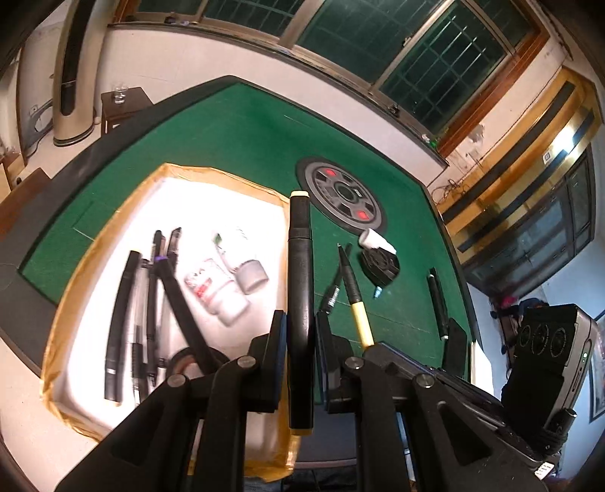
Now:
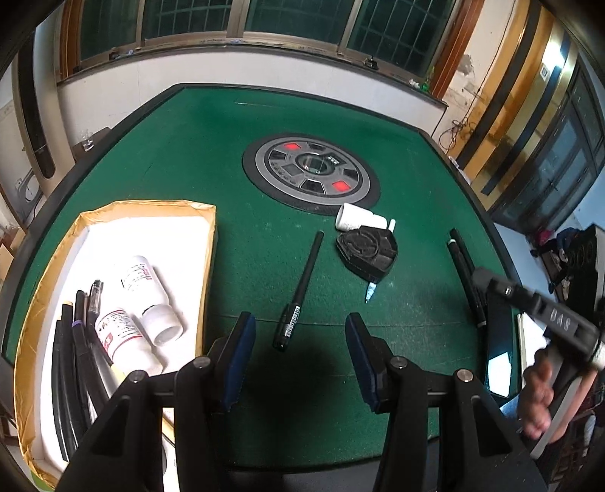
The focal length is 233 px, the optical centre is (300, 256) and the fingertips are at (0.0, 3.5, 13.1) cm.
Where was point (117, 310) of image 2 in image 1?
[210, 259]
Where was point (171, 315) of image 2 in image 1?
[263, 270]
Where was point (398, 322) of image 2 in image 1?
[391, 318]
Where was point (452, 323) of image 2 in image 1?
[424, 330]
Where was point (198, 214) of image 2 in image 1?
[281, 205]
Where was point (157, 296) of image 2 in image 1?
[251, 255]
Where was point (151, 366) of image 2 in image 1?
[245, 307]
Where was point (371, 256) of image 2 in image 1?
[383, 268]
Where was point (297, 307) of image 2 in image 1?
[337, 288]
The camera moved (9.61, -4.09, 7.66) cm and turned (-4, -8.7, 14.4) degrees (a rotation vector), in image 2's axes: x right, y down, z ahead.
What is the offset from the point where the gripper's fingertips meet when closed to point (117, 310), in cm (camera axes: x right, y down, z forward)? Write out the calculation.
In image 1: (210, 259)
Lens distortion: too large to triangulate
Estimated depth ≈ 13.2 cm
Right of the camera ≈ -13.7 cm
Down from the camera ≈ 4.1 cm
Offset = (right, down, depth) - fingertips = (-13.7, 4.1, 13.2) - (0.0, 3.5, 13.1) = (-13.7, 0.6, 0.1) cm
Between the fingers? no
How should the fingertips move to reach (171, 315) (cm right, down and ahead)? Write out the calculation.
In image 1: (263, 270)
Lens distortion: too large to triangulate
Estimated depth ≈ 14.8 cm
Right of the camera ≈ -9.5 cm
Down from the camera ≈ 4.3 cm
Offset = (right, down, depth) - fingertips = (-9.5, 4.3, 14.8) - (0.0, 3.5, 13.1) = (-9.5, 0.8, 1.7) cm
Between the fingers? no
